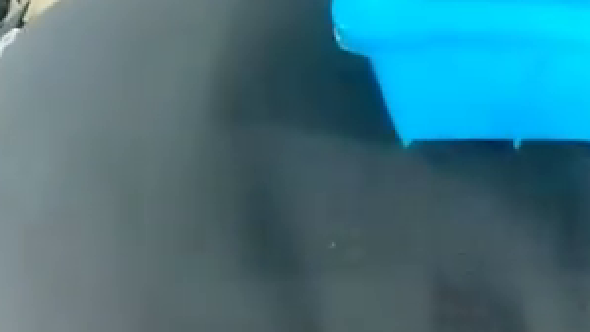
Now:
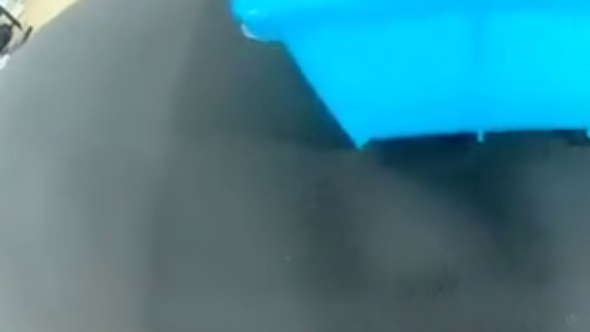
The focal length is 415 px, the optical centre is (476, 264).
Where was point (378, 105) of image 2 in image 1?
[433, 113]
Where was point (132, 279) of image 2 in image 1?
[169, 260]
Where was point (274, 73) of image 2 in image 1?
[318, 68]
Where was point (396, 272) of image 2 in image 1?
[437, 261]
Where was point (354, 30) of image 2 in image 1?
[435, 54]
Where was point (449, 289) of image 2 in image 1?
[484, 278]
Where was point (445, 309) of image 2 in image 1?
[480, 295]
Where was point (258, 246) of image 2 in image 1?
[305, 232]
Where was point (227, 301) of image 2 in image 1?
[271, 283]
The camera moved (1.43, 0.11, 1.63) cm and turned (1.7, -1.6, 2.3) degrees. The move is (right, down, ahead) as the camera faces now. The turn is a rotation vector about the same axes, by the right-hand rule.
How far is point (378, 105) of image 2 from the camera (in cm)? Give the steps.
Match in image 1: (433, 113)
Lens distortion: too large to triangulate
Estimated depth: about 9.8 cm
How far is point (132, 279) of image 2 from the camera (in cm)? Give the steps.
Match in image 1: (169, 260)
Lens distortion: too large to triangulate
Estimated depth: about 11.9 cm
